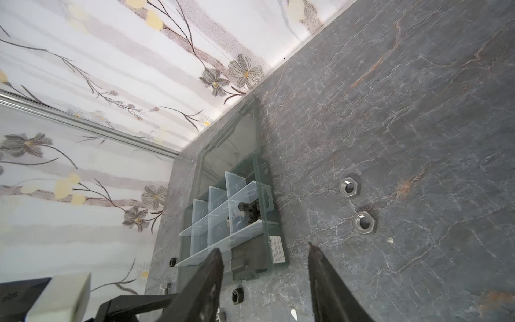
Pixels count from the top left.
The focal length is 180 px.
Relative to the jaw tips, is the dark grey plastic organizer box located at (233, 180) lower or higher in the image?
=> In the image, the dark grey plastic organizer box located at (233, 180) appears higher than the jaw tips.
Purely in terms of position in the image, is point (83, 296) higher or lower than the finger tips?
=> In the image, point (83, 296) appears lower than the finger tips.
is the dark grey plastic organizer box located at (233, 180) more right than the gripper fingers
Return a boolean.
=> false
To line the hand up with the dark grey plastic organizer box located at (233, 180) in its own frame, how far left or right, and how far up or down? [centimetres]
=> It's 6.2 cm left and 13.4 cm down in the gripper's frame.
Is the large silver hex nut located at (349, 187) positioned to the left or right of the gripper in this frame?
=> Should be right.
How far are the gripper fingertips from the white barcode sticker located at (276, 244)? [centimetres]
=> Close to 20.0 cm.
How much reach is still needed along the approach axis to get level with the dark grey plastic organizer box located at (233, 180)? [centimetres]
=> I'd say 26.5 cm.
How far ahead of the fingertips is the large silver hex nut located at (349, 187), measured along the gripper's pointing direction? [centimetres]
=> About 14.4 cm, forward only.
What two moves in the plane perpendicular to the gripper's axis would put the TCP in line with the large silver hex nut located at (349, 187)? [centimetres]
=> The alignment correction needed for the large silver hex nut located at (349, 187) in gripper coordinates is 12.1 cm right and 6.4 cm down.
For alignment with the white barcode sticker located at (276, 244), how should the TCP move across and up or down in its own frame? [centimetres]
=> Aligning the claw with the white barcode sticker located at (276, 244) in the tool frame takes 2.1 cm right and 15.2 cm down.
